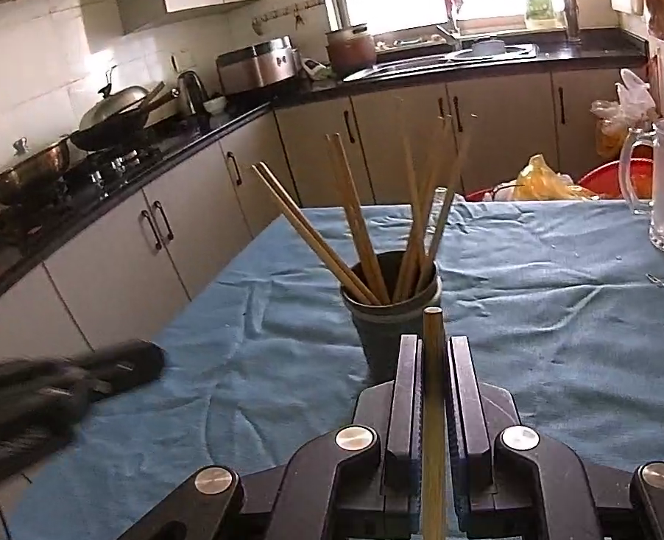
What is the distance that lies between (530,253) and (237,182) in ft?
4.249

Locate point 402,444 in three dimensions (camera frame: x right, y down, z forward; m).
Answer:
(0.012, 0.033, 0.081)

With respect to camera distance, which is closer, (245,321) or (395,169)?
(245,321)

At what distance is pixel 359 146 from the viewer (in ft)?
5.652

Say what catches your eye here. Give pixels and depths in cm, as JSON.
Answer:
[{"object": "dark holder", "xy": [394, 312], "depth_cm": 34.3}, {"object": "blue cloth", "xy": [581, 312], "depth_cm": 40.2}]

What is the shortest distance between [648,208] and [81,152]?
70.41 inches

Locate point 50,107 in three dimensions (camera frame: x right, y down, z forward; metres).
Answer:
(-1.101, -0.562, 1.389)

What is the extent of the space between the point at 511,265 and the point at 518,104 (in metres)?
1.100

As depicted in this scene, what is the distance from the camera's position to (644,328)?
0.352 meters

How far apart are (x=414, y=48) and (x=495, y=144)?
0.744 metres

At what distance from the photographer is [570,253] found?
1.597 ft

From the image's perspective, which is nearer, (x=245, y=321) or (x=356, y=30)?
(x=245, y=321)

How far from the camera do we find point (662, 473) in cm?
5.6

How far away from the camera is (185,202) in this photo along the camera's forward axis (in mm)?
1397

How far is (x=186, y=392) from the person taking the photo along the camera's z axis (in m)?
0.469

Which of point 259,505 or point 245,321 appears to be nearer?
point 259,505

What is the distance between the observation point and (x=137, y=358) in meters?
0.192

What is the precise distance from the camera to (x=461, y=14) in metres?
1.814
